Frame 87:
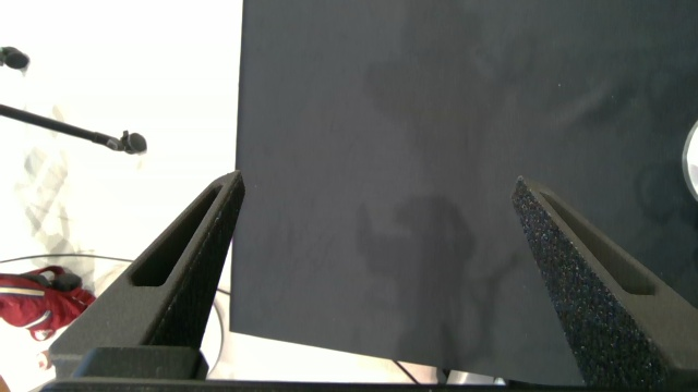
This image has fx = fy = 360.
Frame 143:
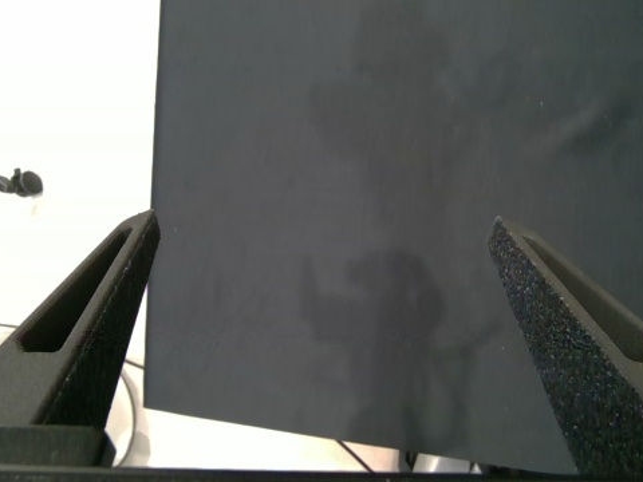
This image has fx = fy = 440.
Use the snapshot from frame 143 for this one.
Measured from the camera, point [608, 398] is 3.2 in away.
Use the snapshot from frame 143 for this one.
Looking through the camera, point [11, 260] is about 51.6 in away.
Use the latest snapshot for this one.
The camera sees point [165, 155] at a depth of 17.8 in.
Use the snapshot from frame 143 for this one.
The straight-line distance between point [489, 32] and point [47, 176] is 51.4 in.
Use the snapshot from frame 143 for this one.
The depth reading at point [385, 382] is 16.7 in.
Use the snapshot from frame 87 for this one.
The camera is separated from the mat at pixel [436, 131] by 16.0 in.
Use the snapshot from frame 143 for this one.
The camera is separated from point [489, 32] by 16.0 in.
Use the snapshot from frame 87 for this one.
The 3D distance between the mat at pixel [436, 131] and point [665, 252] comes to 10.5 in.
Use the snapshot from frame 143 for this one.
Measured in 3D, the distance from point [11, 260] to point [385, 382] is 54.3 in.
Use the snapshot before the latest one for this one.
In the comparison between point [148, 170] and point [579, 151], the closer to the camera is point [579, 151].
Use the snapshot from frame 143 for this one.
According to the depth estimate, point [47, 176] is 49.5 in from the camera.
